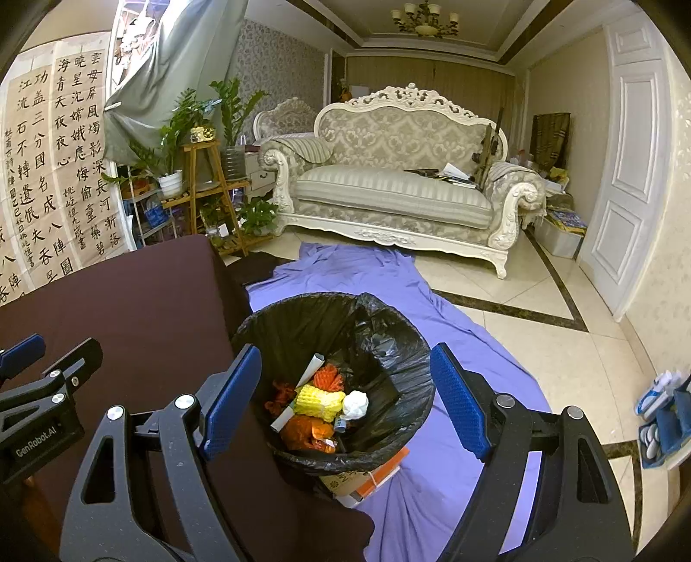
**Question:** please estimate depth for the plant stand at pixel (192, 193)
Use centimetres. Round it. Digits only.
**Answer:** 122

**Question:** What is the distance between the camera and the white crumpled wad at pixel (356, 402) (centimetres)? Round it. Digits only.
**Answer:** 35

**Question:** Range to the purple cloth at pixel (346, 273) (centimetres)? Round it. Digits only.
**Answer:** 149

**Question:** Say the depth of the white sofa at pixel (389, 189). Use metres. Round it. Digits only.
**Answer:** 1.48

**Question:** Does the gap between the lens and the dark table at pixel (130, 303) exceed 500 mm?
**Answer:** no

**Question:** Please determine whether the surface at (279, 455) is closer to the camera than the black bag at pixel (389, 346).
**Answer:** yes

